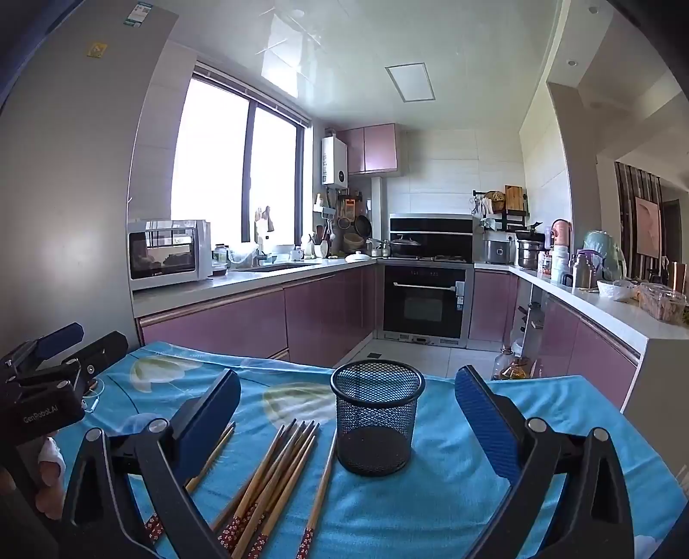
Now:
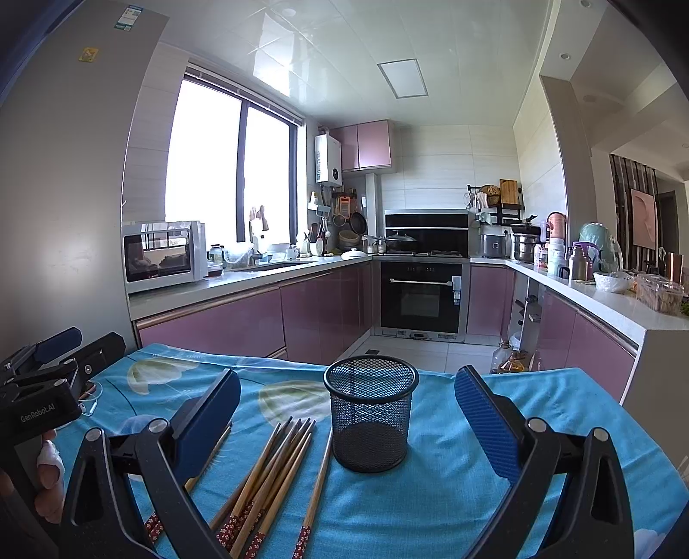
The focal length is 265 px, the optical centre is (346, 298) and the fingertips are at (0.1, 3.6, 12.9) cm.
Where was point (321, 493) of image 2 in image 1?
[324, 496]
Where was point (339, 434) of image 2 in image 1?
[343, 437]
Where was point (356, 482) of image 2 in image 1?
[360, 485]
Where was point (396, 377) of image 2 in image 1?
[402, 382]
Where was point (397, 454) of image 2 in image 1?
[400, 458]
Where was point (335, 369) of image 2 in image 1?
[341, 372]
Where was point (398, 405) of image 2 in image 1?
[403, 409]
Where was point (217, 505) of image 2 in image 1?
[219, 506]
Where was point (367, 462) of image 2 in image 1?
[371, 465]
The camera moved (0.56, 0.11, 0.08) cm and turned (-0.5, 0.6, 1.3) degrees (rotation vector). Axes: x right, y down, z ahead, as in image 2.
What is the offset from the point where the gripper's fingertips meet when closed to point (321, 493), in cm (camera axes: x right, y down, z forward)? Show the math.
In image 1: (324, 496)
Lens distortion: too large to triangulate
Estimated depth: about 19.8 cm
Right of the camera: about -2.3 cm
Down from the camera: about 18.4 cm
Offset = (right, down, depth) - fingertips = (-2.3, 18.4, 19.8) - (0.1, 3.6, 12.9) = (-2.4, 14.8, 6.9) cm
Is that point where the fingertips would close? no
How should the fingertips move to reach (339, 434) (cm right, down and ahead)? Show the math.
In image 1: (343, 437)
Lens distortion: too large to triangulate
Estimated depth: about 23.3 cm
Right of the camera: about -0.6 cm
Down from the camera: about 13.3 cm
Offset = (right, down, depth) - fingertips = (-0.6, 13.3, 23.3) - (0.1, 3.6, 12.9) = (-0.7, 9.7, 10.4) cm
Is that point where the fingertips would close? no
